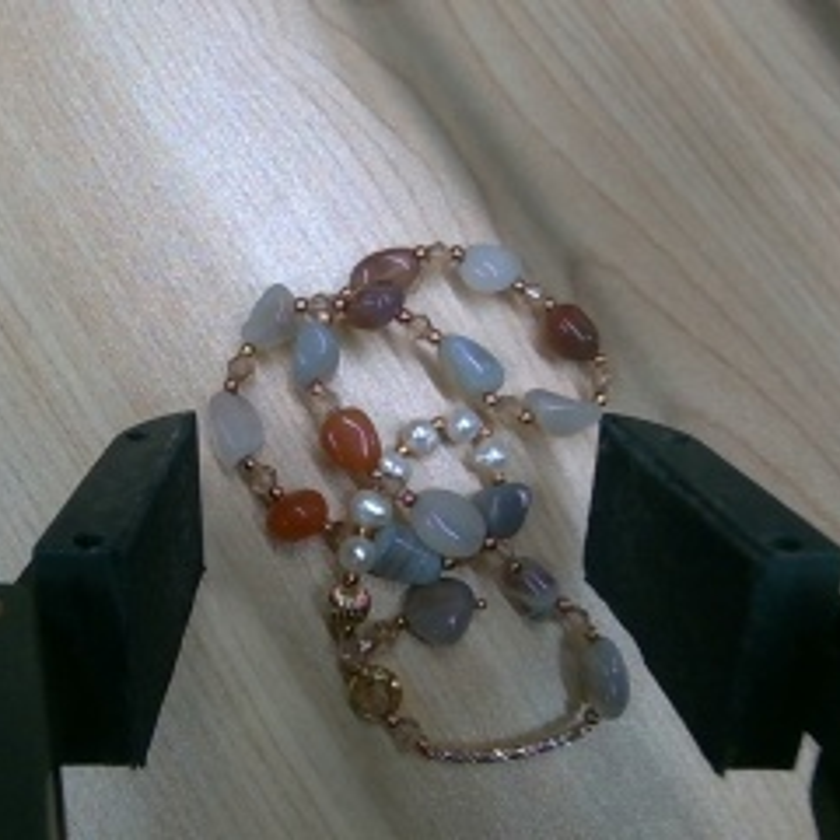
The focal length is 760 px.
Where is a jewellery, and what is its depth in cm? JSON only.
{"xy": [453, 533], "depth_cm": 11.0}
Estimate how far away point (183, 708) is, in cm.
11.0
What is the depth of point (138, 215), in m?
0.118
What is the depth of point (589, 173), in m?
0.123
